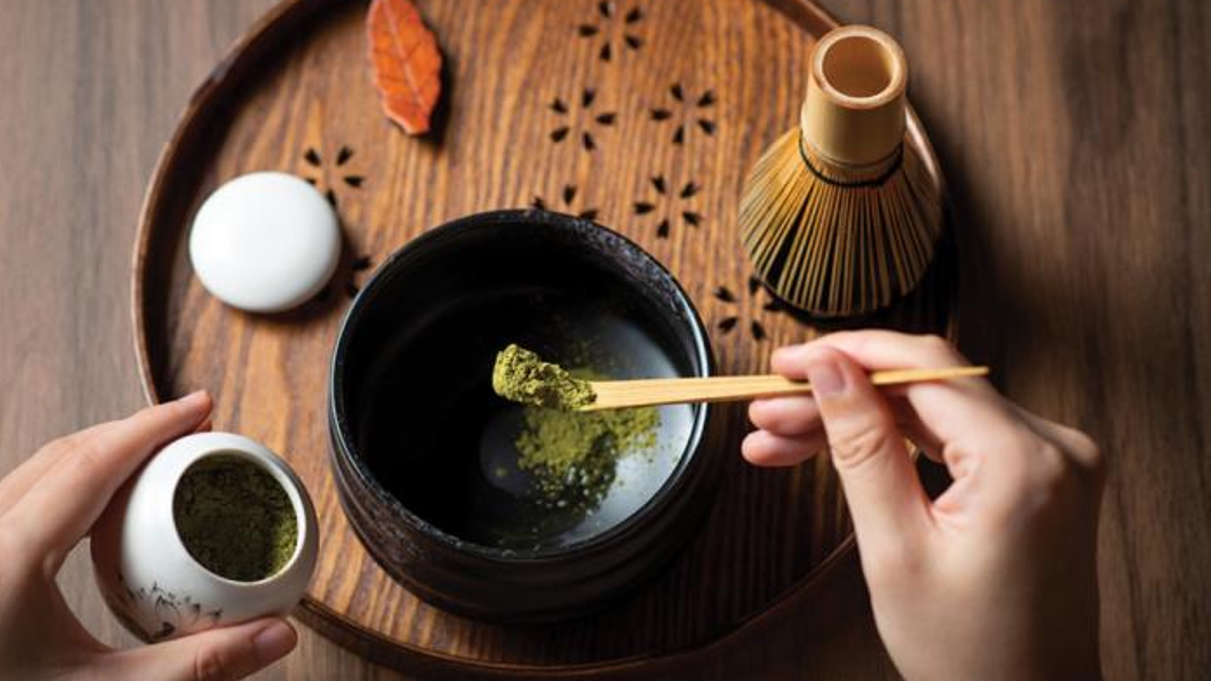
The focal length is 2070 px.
Q1. what depth is the bamboo scoop at (643,393) at
A. 417mm B. 966mm C. 635mm
A1. C

Q2. Using depth, how far is the black matcha bowl at (469,433) from the bamboo whisk at (843,186)?
A. 75mm B. 108mm C. 156mm D. 226mm
A2. C

Q3. how far is the white ceramic jar at (169,567) from the bamboo scoop at (643,393) in real life
A. 84mm B. 46mm C. 153mm
A3. C

Q4. What depth would a depth sensor at the camera report for the white ceramic lid?
A. 1234mm B. 708mm
A4. B

Q5. Which sits further from the lens, the white ceramic jar or the black matcha bowl?
A. the black matcha bowl B. the white ceramic jar
A5. A

